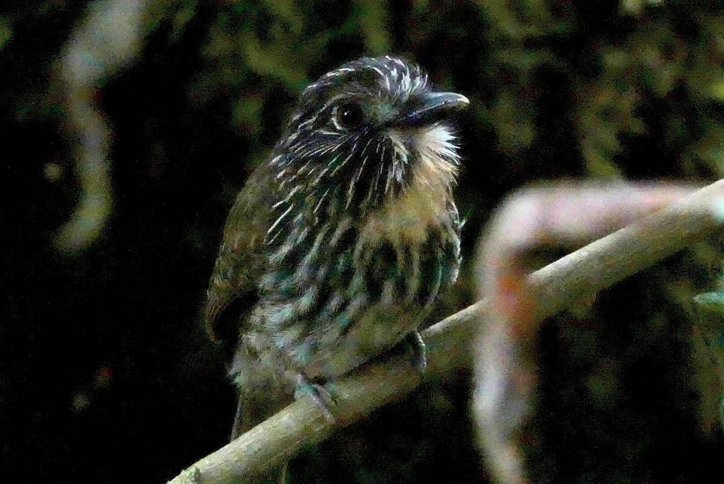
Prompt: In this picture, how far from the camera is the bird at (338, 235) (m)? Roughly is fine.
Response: 0.40 m

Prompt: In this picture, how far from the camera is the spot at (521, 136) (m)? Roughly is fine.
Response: 0.45 m

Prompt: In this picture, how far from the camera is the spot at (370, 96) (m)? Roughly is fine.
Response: 0.39 m

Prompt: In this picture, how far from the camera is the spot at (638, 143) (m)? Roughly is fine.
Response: 0.46 m

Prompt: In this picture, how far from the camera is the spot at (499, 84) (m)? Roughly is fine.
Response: 0.45 m

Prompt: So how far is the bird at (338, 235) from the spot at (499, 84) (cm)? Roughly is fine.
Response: 9 cm

